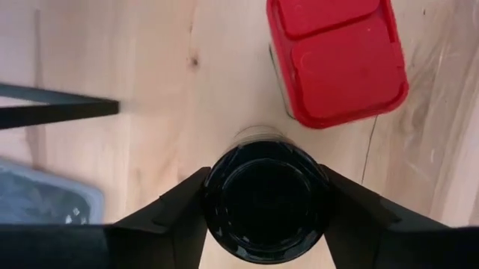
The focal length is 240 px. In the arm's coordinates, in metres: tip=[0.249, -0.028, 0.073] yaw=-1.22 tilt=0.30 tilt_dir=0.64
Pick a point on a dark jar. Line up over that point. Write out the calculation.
Dark jar: pixel (266, 198)
Spot straight below the gripper: (263, 179)
Error right in the image ≈ 0.002 m
Error up in the image ≈ -0.001 m
Image right, in the arm's axes = (cos(yaw), sin(yaw)) = (cos(-1.22), sin(-1.22)) = (0.344, -0.939)
Image up, in the arm's axes = (-sin(yaw), cos(yaw)) = (0.939, 0.344)
Move = error right × image right + error up × image up = 0.002 × (0.344, -0.939) + (-0.001) × (0.939, 0.344) = (0.000, -0.002) m
Goal = tip + move = (0.249, -0.028) + (0.000, -0.002) = (0.249, -0.030) m
Length of the move = √(0.000² + (-0.002)²) = 0.002 m
Lined up before the move (within 0.02 m)? 0.002 < 0.02, so yes
